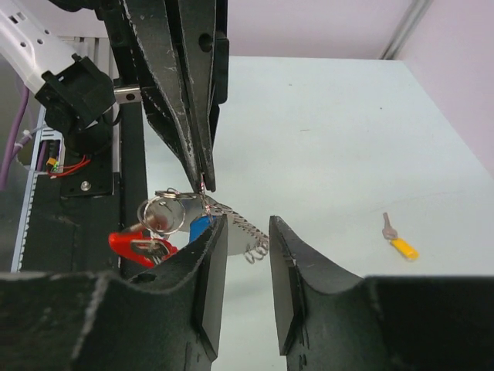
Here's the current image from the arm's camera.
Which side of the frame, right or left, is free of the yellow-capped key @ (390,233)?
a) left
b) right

a)

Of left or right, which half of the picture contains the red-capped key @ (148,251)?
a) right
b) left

b)

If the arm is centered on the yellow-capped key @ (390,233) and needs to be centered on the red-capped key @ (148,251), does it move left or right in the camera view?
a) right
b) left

b)

